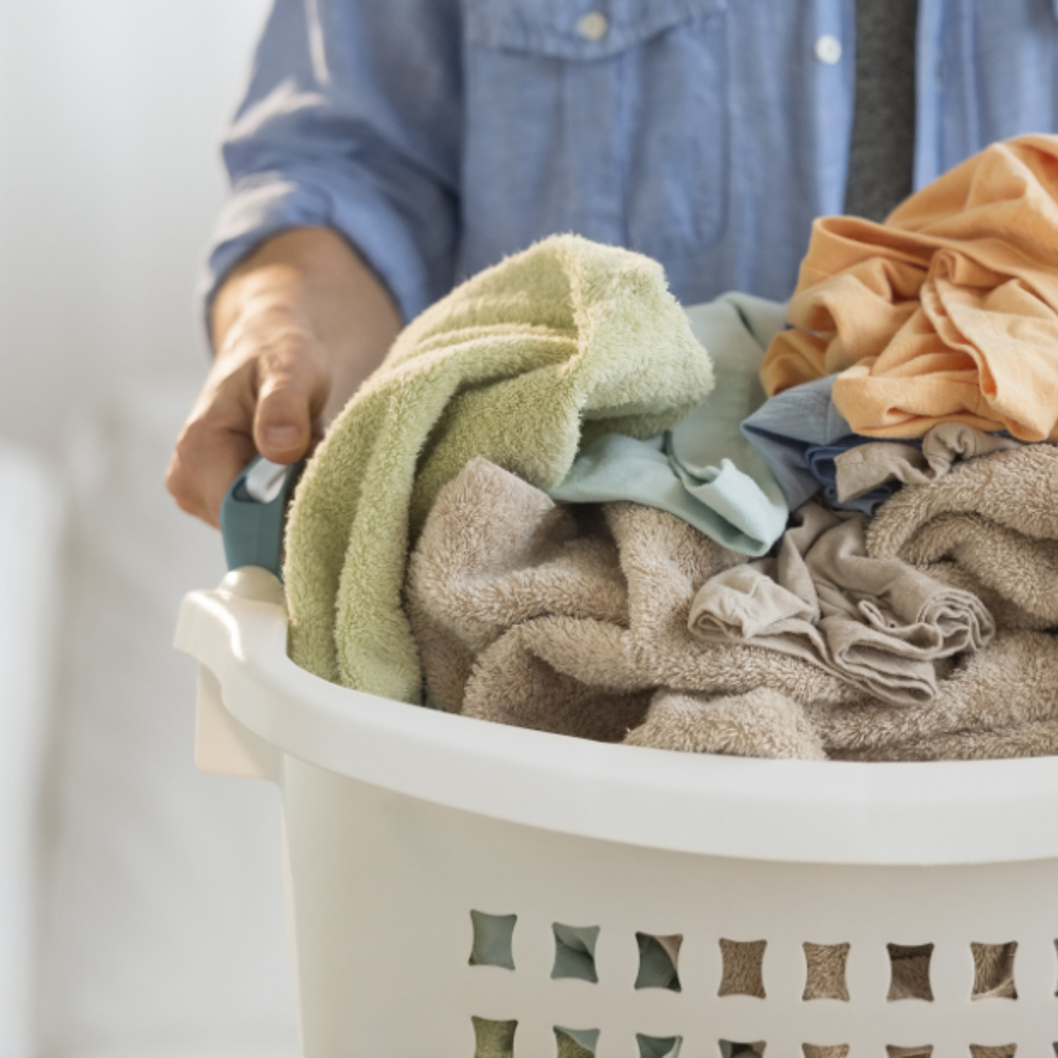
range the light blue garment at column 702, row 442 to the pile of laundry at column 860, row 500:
8 cm.
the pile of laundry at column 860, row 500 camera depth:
76 cm.
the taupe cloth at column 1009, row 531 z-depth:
72 cm.
